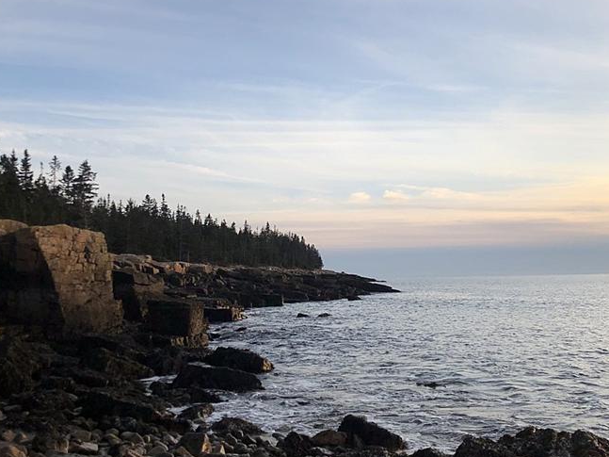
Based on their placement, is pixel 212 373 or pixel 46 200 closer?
pixel 212 373

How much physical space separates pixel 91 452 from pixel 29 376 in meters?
6.92

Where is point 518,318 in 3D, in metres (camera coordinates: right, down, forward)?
(18.51, 7.84, 54.80)

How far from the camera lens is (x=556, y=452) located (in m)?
11.1

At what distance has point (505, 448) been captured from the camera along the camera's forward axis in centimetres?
1130

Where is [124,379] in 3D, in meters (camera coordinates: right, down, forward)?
(-5.56, 4.66, 19.43)

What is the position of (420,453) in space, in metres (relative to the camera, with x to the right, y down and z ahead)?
(2.25, 4.37, 12.30)

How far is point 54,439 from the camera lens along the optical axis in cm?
1052

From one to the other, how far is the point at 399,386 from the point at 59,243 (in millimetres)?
14813

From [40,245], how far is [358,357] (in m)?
14.2

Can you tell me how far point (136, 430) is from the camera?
42.3 ft

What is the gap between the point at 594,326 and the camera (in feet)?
157

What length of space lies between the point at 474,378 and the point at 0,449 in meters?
17.8

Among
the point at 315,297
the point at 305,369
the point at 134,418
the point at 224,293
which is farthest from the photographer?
the point at 315,297

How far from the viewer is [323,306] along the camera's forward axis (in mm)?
65279

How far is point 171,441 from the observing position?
1231 cm

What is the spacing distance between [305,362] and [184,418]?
11.9 metres

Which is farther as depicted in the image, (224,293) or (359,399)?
(224,293)

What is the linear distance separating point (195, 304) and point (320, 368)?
27.1 ft

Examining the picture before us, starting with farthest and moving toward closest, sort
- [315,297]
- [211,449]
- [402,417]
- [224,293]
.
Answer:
1. [315,297]
2. [224,293]
3. [402,417]
4. [211,449]

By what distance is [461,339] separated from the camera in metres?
37.1

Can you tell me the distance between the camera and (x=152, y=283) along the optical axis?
35080 mm

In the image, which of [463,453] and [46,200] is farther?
[46,200]
